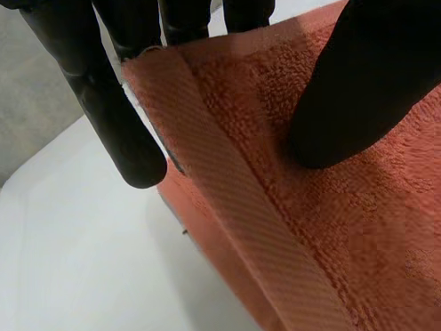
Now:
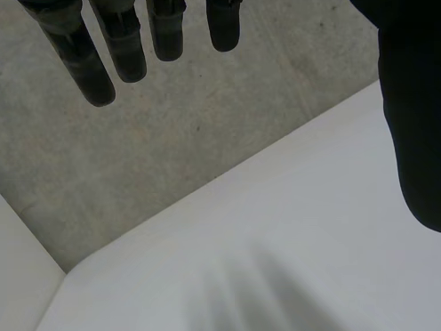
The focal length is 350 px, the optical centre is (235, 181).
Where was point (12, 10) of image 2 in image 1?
out of view
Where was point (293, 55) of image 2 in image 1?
out of view
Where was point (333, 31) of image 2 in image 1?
out of view
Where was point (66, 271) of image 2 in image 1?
[0, 185]
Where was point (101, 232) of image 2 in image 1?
[29, 140]
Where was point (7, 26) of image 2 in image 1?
out of view
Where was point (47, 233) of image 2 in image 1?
out of view
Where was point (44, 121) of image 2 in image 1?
out of view
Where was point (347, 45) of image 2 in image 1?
out of view
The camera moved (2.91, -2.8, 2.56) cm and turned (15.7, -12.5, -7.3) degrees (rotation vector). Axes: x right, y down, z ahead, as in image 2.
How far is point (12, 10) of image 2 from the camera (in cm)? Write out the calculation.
Same point in image 1: out of view, so can't triangulate
Depth ≈ 56.3 cm
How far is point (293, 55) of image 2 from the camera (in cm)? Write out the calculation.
Same point in image 1: out of view, so can't triangulate
Depth ≈ 67.4 cm
